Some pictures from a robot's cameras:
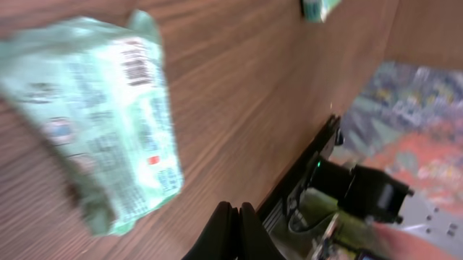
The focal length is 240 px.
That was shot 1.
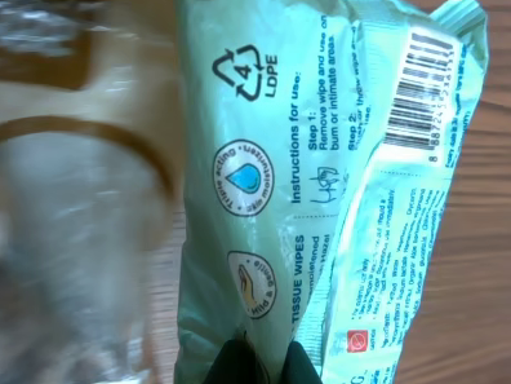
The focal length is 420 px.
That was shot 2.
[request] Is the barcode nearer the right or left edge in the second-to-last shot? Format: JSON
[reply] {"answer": "left"}
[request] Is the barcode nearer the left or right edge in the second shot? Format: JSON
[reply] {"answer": "right"}
